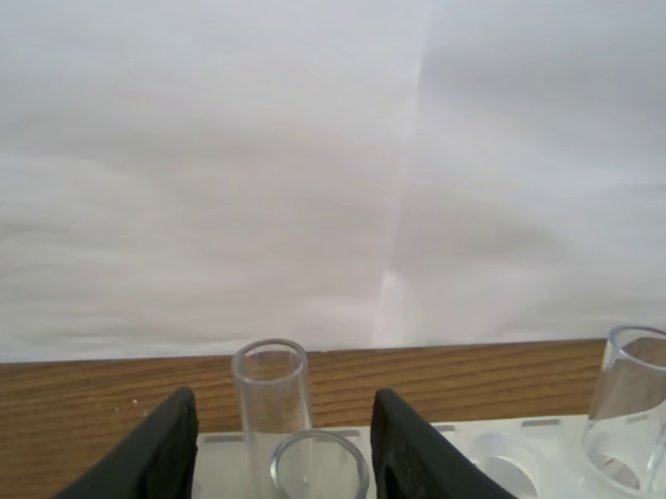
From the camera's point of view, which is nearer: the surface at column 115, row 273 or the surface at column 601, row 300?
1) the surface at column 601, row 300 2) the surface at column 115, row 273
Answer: 2
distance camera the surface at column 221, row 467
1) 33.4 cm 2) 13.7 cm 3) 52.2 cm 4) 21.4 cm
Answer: 4
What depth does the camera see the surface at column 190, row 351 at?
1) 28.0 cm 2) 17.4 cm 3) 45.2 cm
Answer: 1
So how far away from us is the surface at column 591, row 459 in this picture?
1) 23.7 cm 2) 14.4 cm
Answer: 1
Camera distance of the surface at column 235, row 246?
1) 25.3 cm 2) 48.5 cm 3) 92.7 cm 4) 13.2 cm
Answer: 1
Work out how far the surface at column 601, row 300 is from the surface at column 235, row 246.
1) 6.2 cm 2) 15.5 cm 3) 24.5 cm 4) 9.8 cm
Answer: 3
